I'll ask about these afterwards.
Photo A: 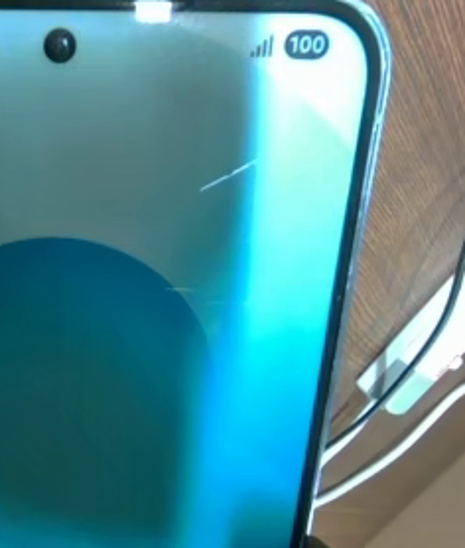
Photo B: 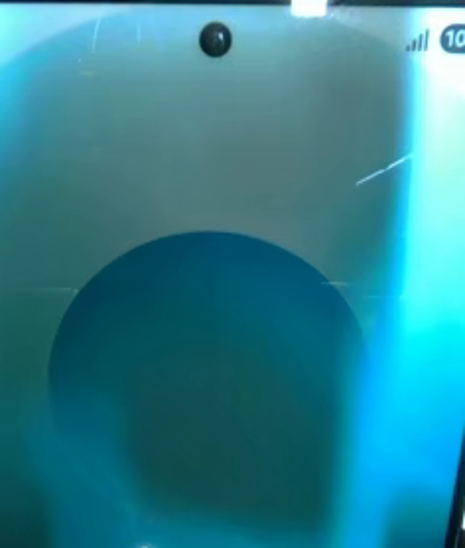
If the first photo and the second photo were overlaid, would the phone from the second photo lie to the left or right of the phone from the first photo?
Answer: right
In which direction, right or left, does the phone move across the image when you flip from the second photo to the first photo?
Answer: left
